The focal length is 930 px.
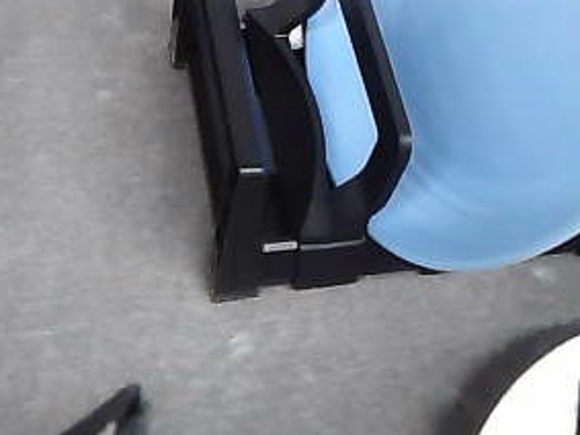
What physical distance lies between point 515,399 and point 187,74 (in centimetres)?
18.7

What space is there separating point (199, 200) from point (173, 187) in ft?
0.037

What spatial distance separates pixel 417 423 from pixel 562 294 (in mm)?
84

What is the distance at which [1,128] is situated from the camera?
362 mm

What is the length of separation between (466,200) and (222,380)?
10.5cm

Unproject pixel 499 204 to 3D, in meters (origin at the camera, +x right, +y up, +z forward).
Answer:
(0.069, 0.004, 0.305)

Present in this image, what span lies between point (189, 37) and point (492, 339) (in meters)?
0.167

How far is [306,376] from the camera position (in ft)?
1.072

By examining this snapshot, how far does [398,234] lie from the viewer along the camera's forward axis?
32.5 centimetres

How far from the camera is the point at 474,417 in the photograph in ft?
1.079

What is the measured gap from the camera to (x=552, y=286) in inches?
14.30

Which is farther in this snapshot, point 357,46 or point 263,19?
point 263,19

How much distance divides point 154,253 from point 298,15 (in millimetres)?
109

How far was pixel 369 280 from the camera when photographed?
35.1cm

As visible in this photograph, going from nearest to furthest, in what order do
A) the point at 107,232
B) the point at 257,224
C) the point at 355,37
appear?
the point at 257,224
the point at 355,37
the point at 107,232

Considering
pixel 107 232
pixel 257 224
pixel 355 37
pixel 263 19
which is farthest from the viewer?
pixel 263 19

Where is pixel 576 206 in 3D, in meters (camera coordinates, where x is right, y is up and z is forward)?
(0.082, 0.003, 0.262)

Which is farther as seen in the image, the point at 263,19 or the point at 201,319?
the point at 263,19

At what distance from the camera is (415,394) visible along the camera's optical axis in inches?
12.99

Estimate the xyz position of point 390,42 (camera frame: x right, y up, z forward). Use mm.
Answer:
(40, 69, 364)

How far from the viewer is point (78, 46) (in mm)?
388

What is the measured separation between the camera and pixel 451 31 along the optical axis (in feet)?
1.121

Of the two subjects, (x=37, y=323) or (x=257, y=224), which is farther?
(x=37, y=323)
